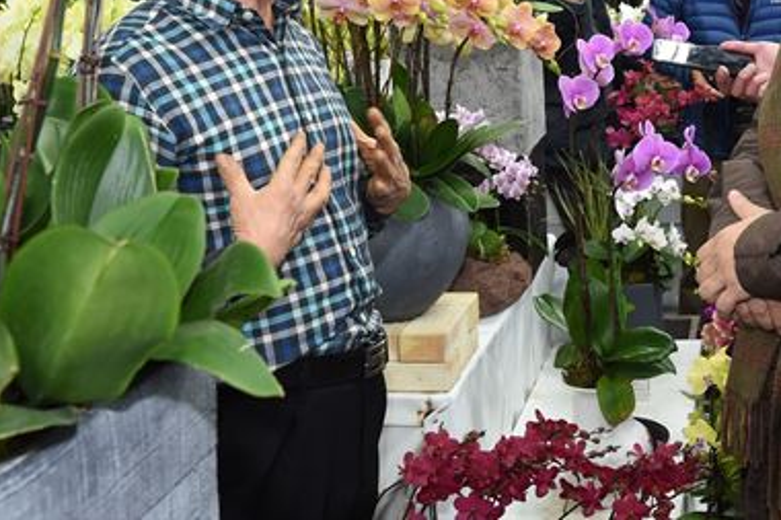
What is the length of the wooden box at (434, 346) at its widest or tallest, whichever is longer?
0.19 m.
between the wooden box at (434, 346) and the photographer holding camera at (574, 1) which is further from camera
The photographer holding camera.
